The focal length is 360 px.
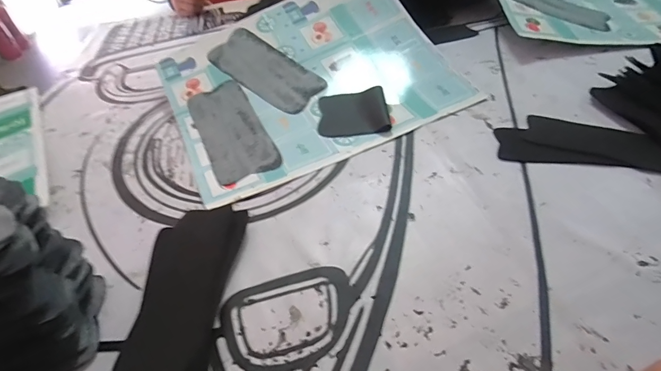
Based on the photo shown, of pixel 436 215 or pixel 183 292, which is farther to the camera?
pixel 436 215

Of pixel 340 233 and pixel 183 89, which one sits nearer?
pixel 340 233

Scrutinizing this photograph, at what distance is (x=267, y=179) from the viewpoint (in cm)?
50.2

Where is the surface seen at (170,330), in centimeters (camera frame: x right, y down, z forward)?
(-15.4, 13.9, 35.4)

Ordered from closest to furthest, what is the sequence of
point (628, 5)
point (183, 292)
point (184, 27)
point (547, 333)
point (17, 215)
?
point (17, 215)
point (547, 333)
point (183, 292)
point (628, 5)
point (184, 27)

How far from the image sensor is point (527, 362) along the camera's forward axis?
1.055 ft

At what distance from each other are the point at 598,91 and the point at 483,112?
185 millimetres

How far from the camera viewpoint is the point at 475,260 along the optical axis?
15.57 inches

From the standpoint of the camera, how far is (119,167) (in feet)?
1.791

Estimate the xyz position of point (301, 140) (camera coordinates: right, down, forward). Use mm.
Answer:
(-46, -71, 559)

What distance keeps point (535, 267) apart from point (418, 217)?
0.427ft

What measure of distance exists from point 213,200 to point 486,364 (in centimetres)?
35.7

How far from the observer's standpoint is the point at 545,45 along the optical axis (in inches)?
27.22

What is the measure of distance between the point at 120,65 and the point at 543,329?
93.0 centimetres

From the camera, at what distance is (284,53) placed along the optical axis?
26.21 inches

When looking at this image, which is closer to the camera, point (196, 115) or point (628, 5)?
point (196, 115)

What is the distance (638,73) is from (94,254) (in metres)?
0.801

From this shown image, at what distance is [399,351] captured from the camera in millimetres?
337

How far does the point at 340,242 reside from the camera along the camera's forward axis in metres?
0.424

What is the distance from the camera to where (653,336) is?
12.81 inches

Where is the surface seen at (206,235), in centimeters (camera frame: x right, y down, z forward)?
(-14.6, 5.8, 42.8)

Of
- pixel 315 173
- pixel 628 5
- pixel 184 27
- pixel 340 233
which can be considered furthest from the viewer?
pixel 184 27

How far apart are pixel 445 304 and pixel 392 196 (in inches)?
5.96
